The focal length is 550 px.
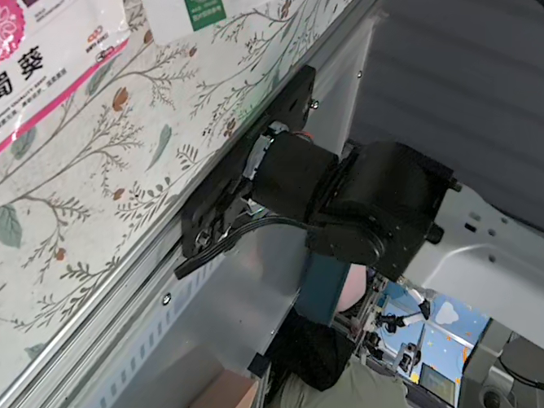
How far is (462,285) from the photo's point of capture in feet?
1.310

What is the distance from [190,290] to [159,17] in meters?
0.257

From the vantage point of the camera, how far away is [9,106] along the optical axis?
0.191m

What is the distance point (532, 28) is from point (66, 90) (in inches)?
21.30

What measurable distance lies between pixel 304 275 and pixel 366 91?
302 millimetres

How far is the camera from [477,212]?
0.405 metres

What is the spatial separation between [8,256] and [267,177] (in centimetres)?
23.3

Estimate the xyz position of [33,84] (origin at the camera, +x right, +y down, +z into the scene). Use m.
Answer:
(-0.090, -0.042, 0.196)

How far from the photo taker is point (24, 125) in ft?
0.663

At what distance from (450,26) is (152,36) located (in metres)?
0.477

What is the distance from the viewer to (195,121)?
34.2 centimetres

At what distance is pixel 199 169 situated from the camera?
0.380 meters

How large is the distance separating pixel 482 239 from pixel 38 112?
0.998 ft

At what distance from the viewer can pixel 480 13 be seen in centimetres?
61.0

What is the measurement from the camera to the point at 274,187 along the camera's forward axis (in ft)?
1.427

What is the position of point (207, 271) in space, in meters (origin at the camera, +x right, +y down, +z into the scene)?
(-0.058, 0.052, 0.475)

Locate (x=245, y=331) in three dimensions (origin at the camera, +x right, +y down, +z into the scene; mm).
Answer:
(-37, 144, 700)

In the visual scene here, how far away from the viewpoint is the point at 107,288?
1.077 ft

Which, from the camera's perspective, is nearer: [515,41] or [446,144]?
[515,41]
